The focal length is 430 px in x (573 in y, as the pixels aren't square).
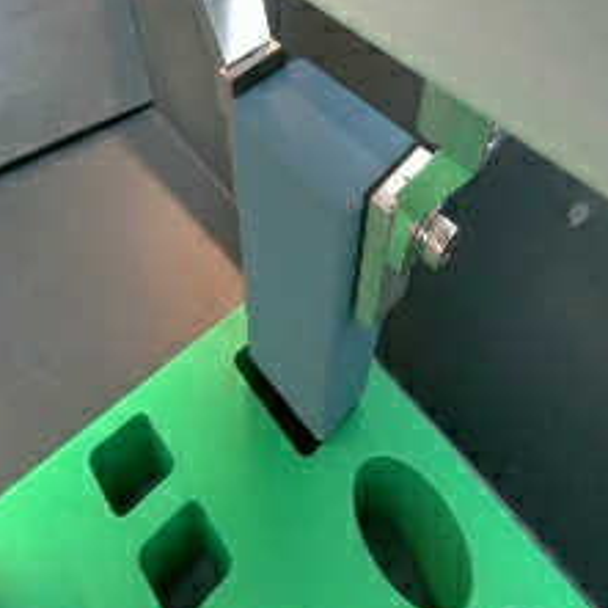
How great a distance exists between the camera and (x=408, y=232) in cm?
10.9

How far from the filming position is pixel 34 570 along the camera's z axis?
15.0 cm

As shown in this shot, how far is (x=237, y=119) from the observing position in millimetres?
126

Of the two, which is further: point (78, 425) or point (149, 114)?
point (149, 114)

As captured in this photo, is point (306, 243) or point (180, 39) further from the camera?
point (180, 39)

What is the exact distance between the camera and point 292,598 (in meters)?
0.16

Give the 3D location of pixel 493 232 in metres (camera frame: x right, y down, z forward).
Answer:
(0.095, -0.027, 0.217)

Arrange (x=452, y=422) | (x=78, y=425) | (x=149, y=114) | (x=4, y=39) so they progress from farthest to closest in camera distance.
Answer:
1. (x=149, y=114)
2. (x=4, y=39)
3. (x=452, y=422)
4. (x=78, y=425)

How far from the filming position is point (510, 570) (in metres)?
0.17

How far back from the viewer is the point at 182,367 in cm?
20.0

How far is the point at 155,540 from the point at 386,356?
6.43 inches

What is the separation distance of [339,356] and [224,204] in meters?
0.21

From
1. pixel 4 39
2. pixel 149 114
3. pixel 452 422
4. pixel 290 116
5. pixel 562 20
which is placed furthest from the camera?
pixel 149 114

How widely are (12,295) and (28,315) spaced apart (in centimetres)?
1.7

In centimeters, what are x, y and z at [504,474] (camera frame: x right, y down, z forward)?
(11.2, 7.2, 23.9)

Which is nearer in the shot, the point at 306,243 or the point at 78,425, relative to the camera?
the point at 306,243

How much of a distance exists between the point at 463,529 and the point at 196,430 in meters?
0.12

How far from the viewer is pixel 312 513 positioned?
17.4 centimetres

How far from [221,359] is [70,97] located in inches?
9.84

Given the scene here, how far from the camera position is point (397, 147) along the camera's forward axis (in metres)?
0.12

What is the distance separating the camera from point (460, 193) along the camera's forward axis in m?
0.22

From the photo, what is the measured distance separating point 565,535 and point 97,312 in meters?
0.28

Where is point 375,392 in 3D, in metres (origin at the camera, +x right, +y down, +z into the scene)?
(0.034, 0.032, 0.207)
